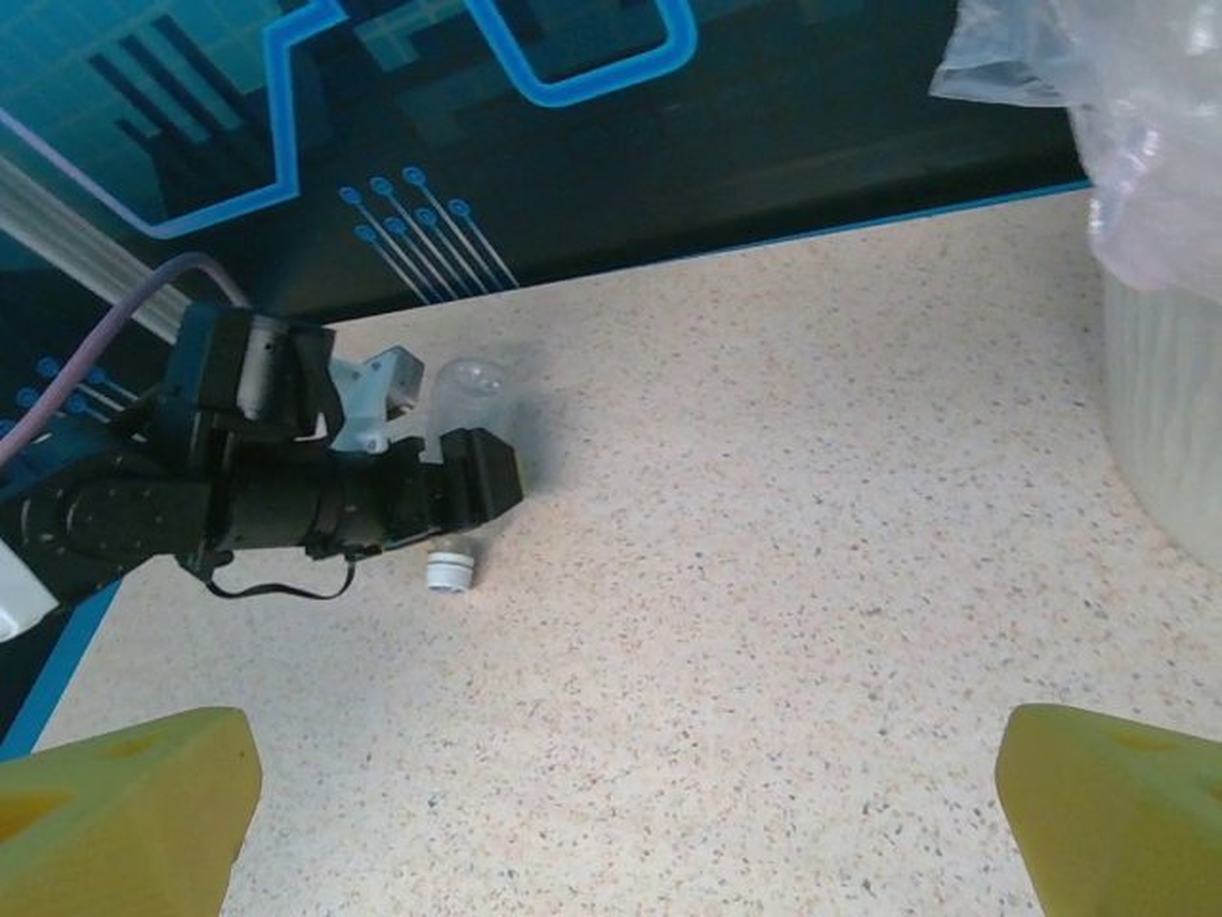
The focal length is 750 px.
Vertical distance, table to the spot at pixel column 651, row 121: 11.0 cm
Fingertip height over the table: 30.5 cm
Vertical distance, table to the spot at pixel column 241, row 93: 22.9 cm
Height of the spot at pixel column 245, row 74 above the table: 23.9 cm
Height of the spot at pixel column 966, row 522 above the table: 0.0 cm
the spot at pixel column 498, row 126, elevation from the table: 14.0 cm
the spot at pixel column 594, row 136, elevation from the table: 11.2 cm
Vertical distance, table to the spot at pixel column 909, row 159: 3.3 cm
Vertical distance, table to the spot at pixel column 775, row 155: 6.1 cm
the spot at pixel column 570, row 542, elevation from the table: 0.0 cm
